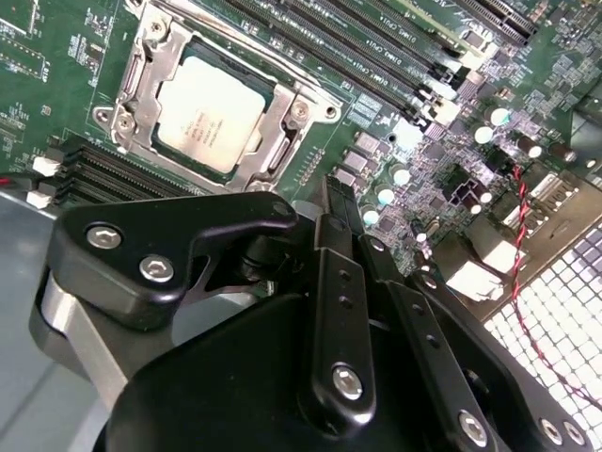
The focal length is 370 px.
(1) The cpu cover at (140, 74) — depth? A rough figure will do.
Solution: 16 centimetres
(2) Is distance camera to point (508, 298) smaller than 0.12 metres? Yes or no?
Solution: No
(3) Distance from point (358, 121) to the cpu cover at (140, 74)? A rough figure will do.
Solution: 10 centimetres
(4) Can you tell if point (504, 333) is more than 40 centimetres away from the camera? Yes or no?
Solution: No
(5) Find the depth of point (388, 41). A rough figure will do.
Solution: 16 centimetres
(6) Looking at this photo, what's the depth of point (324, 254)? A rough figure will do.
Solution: 10 centimetres
